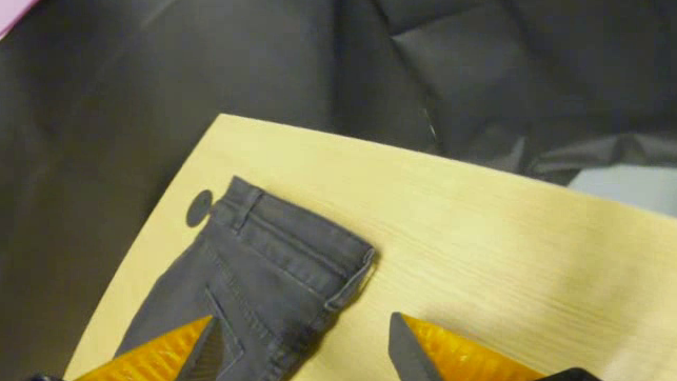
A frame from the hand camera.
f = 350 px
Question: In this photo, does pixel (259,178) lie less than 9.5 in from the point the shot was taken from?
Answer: No

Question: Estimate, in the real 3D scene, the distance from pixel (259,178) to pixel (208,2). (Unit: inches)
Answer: That's roughly 14.5 in.

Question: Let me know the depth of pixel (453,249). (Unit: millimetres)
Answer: About 201 mm.

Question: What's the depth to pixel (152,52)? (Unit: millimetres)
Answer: The depth is 421 mm.

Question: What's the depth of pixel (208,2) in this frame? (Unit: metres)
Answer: Close to 0.448 m.

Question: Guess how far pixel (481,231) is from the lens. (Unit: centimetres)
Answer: It's about 19.6 cm away.

